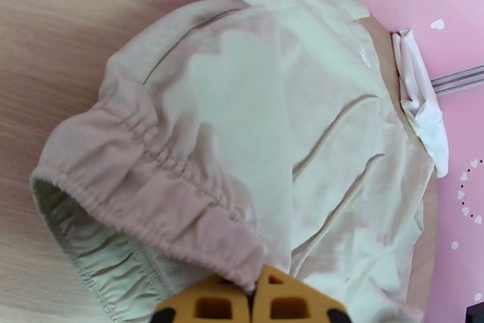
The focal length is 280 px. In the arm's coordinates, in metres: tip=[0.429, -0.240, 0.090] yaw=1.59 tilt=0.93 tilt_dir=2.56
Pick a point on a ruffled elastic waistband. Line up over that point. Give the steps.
Ruffled elastic waistband: at (146, 152)
Where the gripper would land: (173, 248)
Error right in the image: about -0.034 m
Error up in the image: about 0.044 m
Image right, in the arm's axes = (cos(yaw), sin(yaw)) = (cos(1.59), sin(1.59)) = (-0.019, 1.000)
Image up, in the arm's axes = (-sin(yaw), cos(yaw)) = (-1.000, -0.019)
Move = error right * image right + error up * image up = -0.034 * (-0.019, 1.000) + 0.044 * (-1.000, -0.019) = (-0.043, -0.035) m
Target = tip + move = (0.429, -0.240) + (-0.043, -0.035) = (0.386, -0.275) m
Distance to move = sqrt((-0.043)^2 + (-0.035)^2) = 0.055 m
Lined up before the move (within 0.02 m)? 0.055 >= 0.02, so no
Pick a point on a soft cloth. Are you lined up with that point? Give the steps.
Soft cloth: at (276, 120)
Where the gripper would land: (173, 248)
Error right in the image: about 0.058 m
Error up in the image: about 0.082 m
Image right, in the arm's axes = (cos(yaw), sin(yaw)) = (cos(1.59), sin(1.59)) = (-0.019, 1.000)
Image up, in the arm's axes = (-sin(yaw), cos(yaw)) = (-1.000, -0.019)
Move = error right * image right + error up * image up = 0.058 * (-0.019, 1.000) + 0.082 * (-1.000, -0.019) = (-0.083, 0.056) m
Target = tip + move = (0.429, -0.240) + (-0.083, 0.056) = (0.346, -0.184) m
Distance to move = sqrt((-0.083)^2 + 0.056^2) = 0.100 m
Lined up (within 0.02 m)? 0.100 >= 0.02, so no
